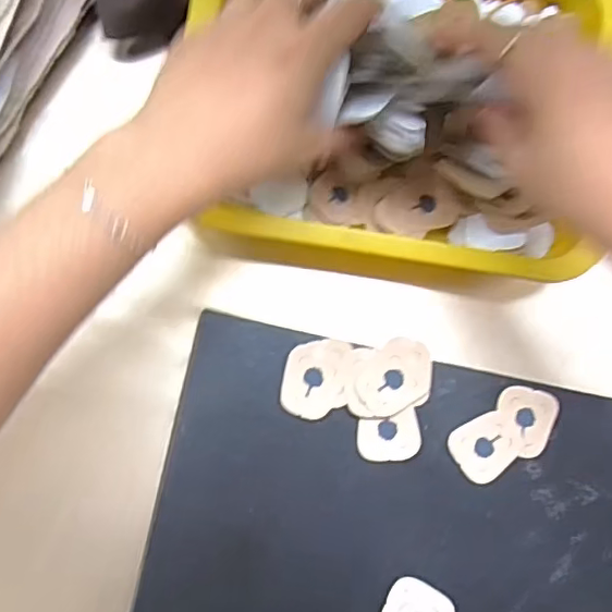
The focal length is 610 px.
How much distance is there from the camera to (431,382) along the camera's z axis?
35.1 cm

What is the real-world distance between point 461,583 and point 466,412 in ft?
0.309

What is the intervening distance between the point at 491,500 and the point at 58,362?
10.26 inches

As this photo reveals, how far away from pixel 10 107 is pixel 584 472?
1.290 feet

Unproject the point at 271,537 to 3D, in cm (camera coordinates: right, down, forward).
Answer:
(-1.9, 12.8, 33.7)

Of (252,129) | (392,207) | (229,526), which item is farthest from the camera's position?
(392,207)

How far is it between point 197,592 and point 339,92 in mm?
272

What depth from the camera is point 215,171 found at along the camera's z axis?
0.829 feet

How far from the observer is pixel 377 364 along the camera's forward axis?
34.6cm

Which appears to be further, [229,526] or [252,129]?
[229,526]

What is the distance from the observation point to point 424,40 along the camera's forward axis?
1.003ft

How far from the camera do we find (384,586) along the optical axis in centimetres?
33.7

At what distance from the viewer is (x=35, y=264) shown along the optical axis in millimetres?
232

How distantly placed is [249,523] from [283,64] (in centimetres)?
23.7

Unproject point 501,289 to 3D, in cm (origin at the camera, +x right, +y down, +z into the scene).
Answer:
(12.5, -1.1, 39.1)

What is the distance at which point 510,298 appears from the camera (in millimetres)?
391

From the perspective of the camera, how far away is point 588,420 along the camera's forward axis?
35.4 centimetres

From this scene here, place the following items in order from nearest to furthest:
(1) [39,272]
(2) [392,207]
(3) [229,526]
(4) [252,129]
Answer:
(1) [39,272], (4) [252,129], (3) [229,526], (2) [392,207]

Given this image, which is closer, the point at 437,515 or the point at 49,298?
the point at 49,298

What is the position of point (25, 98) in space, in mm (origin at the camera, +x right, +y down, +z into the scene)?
(-165, -122, 358)

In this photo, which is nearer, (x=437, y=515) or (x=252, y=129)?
(x=252, y=129)

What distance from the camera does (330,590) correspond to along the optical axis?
0.336 m

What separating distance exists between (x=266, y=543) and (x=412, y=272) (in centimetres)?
18.7
